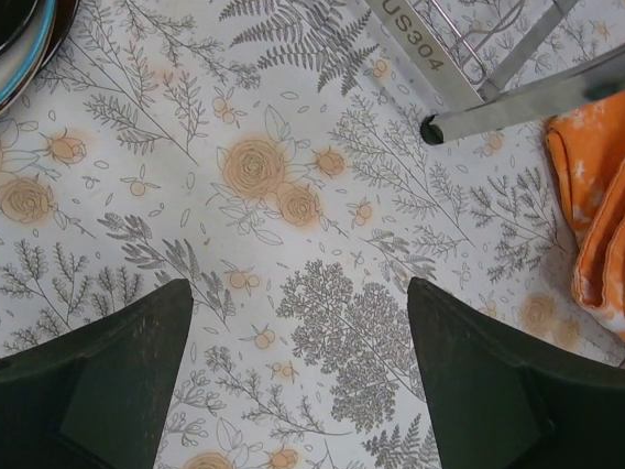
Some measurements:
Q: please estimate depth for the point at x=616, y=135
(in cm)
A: 37.6 cm
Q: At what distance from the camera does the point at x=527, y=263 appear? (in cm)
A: 37.8 cm
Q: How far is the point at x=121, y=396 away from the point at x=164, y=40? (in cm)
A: 24.8 cm
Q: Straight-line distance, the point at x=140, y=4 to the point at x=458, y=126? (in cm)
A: 22.6 cm
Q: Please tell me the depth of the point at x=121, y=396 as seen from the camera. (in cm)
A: 9.2 cm
